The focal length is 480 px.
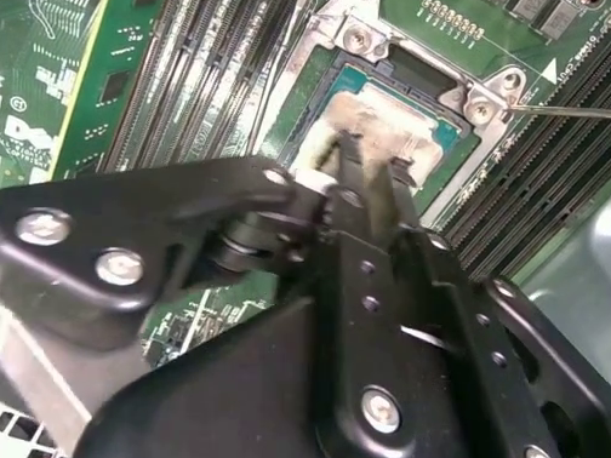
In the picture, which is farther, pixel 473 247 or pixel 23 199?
pixel 473 247

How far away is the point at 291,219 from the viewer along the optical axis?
0.106 m

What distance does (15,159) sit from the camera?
0.176 meters

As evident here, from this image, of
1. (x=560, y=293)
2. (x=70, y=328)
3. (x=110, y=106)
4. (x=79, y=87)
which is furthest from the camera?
(x=560, y=293)

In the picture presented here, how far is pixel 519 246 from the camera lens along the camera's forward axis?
0.611ft

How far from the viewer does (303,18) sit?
0.142 m

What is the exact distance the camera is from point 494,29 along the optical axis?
0.141 metres

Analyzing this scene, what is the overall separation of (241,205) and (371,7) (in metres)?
0.079

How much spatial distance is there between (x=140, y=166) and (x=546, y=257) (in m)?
0.160

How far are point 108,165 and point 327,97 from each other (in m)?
0.080

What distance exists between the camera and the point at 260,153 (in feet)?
0.548

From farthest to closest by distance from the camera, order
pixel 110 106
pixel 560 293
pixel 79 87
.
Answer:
pixel 560 293 > pixel 110 106 > pixel 79 87

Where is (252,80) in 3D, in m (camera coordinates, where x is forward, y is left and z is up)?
(0.153, 0.017, 0.048)

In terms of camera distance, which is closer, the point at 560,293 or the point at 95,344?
the point at 95,344

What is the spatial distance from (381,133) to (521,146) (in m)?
0.051

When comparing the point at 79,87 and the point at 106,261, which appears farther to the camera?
the point at 79,87

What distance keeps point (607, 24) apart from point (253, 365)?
0.147 m

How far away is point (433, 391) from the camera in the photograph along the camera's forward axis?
3.14 inches

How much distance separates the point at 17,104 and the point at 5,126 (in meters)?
0.010

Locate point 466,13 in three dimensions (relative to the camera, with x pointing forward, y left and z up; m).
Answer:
(0.139, -0.048, 0.065)

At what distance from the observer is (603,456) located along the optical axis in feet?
0.277

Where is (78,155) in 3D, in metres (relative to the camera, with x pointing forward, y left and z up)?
(0.146, 0.068, 0.022)

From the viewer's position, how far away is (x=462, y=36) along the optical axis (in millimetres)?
143
